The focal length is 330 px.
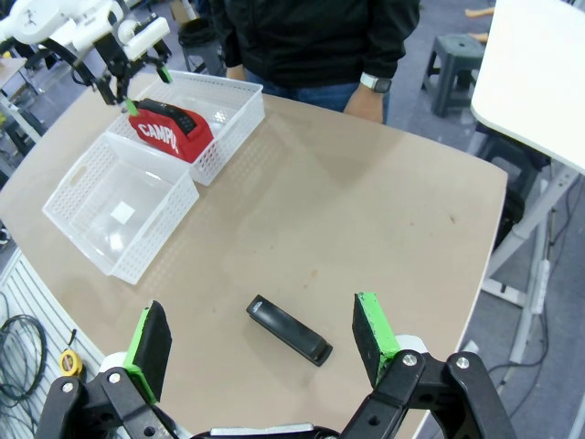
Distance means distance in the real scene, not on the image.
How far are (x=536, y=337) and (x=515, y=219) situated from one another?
527 mm

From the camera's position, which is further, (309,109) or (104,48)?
(309,109)

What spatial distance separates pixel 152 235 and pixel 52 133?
2.268 ft

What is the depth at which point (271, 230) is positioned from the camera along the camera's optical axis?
1.664 ft

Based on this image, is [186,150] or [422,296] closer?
[422,296]

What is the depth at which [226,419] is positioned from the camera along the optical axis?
0.378 meters

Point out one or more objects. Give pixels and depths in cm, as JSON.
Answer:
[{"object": "stapler", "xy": [288, 329], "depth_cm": 39.0}]

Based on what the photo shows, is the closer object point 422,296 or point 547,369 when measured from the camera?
point 422,296

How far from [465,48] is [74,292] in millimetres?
1924

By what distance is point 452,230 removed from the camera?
1.496 feet

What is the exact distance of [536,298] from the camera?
114.5 cm

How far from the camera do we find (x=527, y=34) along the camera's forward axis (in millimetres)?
699

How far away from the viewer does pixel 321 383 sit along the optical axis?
1.266 ft

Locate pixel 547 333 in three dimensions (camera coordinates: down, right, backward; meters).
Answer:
(0.468, 1.116, -1.092)

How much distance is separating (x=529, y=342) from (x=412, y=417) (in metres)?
1.176

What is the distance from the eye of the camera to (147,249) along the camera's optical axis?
1.606 ft

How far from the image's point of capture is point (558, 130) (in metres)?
0.511

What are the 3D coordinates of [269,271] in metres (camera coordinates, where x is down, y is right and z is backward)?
(0.064, -0.034, -0.475)
